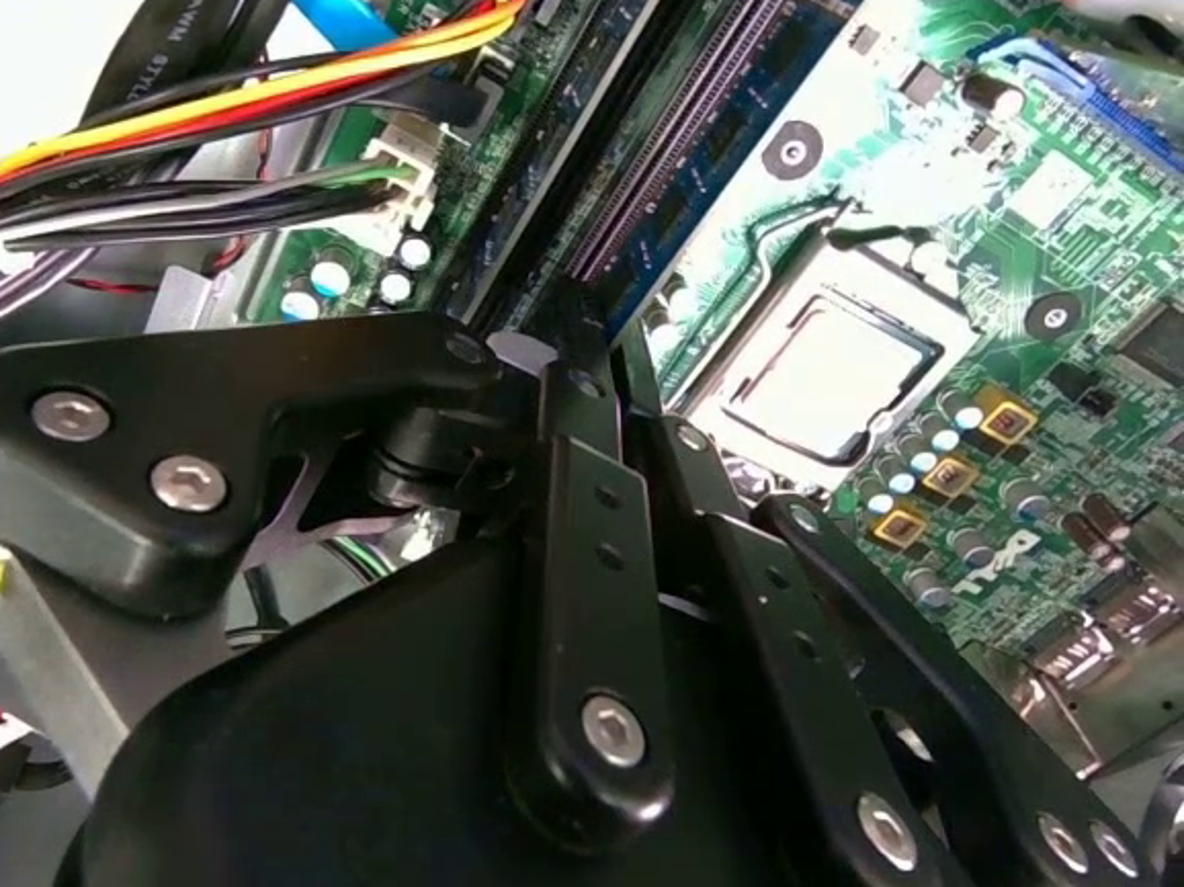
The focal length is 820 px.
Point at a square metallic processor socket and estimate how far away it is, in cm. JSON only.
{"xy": [849, 339], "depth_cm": 17.6}
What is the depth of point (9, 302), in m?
0.122
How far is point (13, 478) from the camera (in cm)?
6.9
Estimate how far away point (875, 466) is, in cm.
19.7
